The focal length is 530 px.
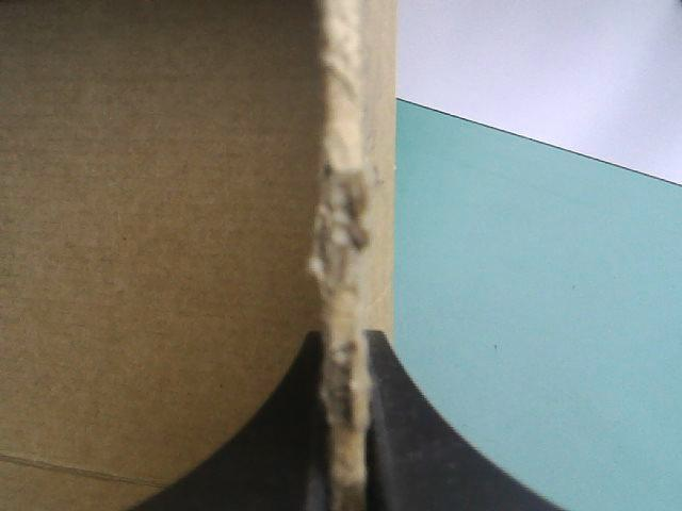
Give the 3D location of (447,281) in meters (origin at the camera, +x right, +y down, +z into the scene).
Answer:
(0.089, 0.042, 0.439)

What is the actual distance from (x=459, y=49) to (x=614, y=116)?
6.70 inches

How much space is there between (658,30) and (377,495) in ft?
2.18

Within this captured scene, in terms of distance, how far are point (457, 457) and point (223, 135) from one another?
0.15m

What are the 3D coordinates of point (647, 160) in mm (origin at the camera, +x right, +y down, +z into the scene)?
(288, -66, 497)

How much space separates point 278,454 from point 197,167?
0.14m

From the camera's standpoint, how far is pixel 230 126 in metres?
0.19

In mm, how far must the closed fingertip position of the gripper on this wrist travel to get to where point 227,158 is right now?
101

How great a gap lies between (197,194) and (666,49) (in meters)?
0.57

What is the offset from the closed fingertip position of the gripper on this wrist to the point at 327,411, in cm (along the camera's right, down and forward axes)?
(-0.3, -0.3, -3.7)

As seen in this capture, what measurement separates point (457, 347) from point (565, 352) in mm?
82

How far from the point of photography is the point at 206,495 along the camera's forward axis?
61mm

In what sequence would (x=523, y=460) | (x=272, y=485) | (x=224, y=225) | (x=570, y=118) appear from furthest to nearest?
(x=570, y=118) > (x=523, y=460) > (x=224, y=225) > (x=272, y=485)

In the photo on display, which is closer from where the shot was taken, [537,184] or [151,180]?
[151,180]

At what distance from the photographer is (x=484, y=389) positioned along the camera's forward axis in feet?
1.30

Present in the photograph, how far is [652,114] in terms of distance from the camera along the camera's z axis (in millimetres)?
524

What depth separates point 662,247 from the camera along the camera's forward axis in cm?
45.1

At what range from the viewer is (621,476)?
1.204 feet

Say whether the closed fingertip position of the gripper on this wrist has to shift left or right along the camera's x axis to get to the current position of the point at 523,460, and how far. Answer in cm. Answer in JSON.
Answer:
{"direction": "right", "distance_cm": 12.8}

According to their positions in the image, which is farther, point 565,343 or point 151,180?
point 565,343

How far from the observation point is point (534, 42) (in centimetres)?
57.3

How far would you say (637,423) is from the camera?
1.258ft

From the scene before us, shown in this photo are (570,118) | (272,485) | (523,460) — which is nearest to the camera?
(272,485)

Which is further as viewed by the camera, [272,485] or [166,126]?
[166,126]

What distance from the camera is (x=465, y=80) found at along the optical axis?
21.62 inches

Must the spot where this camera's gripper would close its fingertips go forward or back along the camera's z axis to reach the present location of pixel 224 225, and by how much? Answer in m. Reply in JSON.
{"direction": "forward", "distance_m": 0.072}

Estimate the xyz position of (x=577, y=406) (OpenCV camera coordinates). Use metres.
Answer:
(0.174, 0.129, 0.390)
